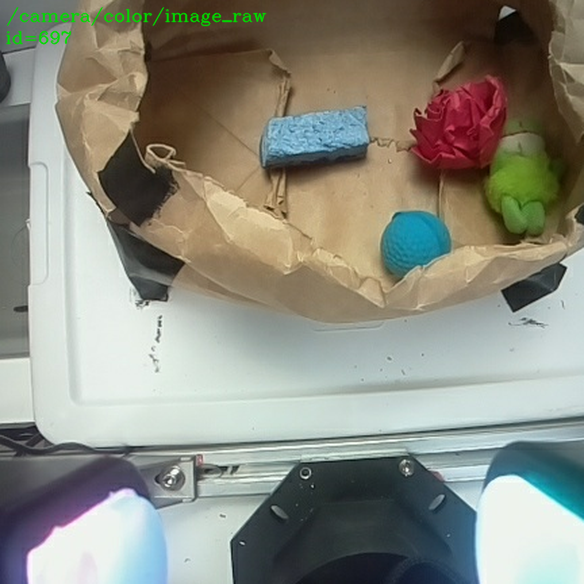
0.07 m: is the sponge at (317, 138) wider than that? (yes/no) no
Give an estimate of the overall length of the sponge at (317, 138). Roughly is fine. 0.07 m
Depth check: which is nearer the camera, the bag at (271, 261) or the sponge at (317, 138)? the bag
